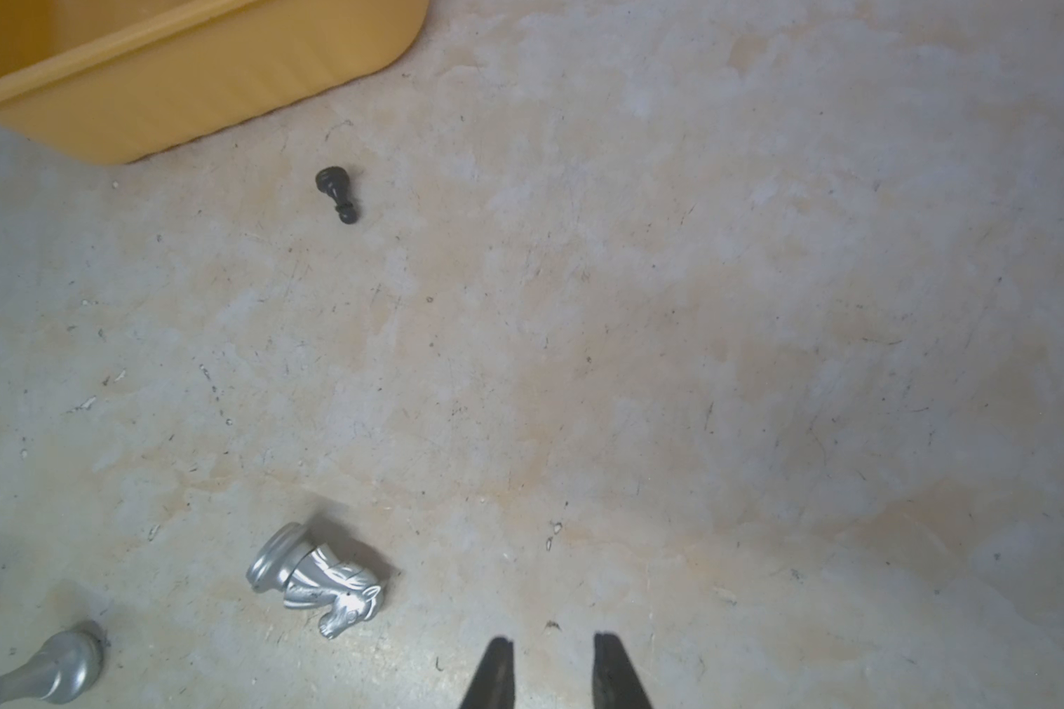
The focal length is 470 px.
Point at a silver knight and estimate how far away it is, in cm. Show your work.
Position in the image: (320, 583)
Endpoints: (264, 545), (366, 620)
Size in pixels = √((366 − 264)² + (620 − 545)²) = 127 px
True size ≈ 5.0 cm
Depth = focal length × true size ÷ size in pixels = 470 × 5.0 ÷ 127 = 18.5 cm
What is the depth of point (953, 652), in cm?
17.2
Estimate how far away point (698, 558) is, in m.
0.189
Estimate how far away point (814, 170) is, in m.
0.204
